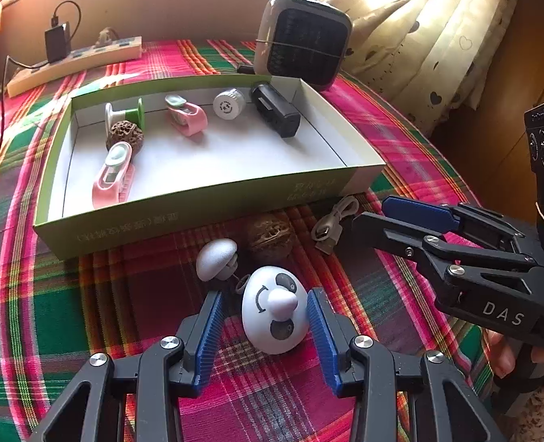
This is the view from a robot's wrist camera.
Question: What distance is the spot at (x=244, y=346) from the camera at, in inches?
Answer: 4.5in

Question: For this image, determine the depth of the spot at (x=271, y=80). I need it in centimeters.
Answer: 23.4cm

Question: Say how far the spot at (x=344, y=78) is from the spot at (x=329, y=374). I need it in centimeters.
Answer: 51.9cm

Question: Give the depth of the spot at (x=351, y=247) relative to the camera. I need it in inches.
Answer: 6.7in

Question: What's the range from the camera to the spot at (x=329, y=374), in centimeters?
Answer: 7.0cm

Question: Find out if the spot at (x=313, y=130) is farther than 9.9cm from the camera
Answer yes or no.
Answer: Yes

